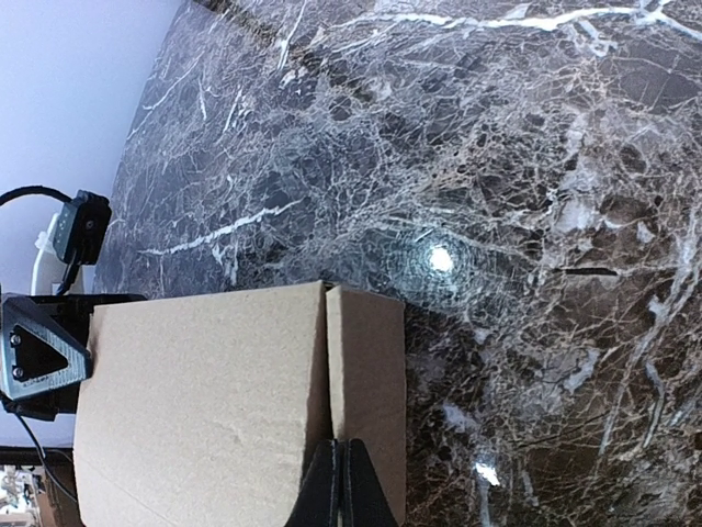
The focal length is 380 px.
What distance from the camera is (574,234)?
0.11 metres

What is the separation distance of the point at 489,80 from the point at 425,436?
0.14 m

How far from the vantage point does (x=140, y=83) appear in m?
0.61

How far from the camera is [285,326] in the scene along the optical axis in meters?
0.11

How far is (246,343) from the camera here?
0.12m

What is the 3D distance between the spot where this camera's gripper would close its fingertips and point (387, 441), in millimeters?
32

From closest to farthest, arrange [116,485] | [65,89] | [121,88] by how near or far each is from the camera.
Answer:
1. [116,485]
2. [65,89]
3. [121,88]

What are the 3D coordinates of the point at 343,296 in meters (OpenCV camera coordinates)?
(0.001, 0.009, 0.110)

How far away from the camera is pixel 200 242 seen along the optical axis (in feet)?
0.90

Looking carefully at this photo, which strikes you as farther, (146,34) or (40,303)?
(146,34)

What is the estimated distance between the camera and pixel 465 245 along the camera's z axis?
0.13 metres

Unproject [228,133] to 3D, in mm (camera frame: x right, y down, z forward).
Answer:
(-89, -104, 277)

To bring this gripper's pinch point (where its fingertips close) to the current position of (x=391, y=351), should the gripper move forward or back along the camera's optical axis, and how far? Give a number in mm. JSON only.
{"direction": "forward", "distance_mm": 37}

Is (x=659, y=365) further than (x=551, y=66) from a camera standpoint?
No

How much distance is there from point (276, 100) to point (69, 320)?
0.722 ft

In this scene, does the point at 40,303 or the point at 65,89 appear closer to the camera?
the point at 40,303

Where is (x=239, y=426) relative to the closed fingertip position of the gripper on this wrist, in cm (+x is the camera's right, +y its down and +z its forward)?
(-3.3, 0.0, 1.6)

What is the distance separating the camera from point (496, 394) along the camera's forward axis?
115 millimetres

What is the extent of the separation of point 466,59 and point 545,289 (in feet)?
0.34

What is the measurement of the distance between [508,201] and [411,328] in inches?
2.36

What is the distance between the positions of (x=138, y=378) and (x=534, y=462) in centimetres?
16.1

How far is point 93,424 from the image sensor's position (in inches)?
6.34

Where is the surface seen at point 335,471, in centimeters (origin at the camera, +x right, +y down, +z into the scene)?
(-0.1, 4.6, 7.6)

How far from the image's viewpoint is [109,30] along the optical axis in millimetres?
536

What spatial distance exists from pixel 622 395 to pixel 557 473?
0.106 ft

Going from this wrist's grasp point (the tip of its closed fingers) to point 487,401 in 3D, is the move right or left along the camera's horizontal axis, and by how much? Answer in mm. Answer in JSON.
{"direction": "right", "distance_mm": 50}

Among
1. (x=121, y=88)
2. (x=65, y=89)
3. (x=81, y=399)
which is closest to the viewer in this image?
(x=81, y=399)
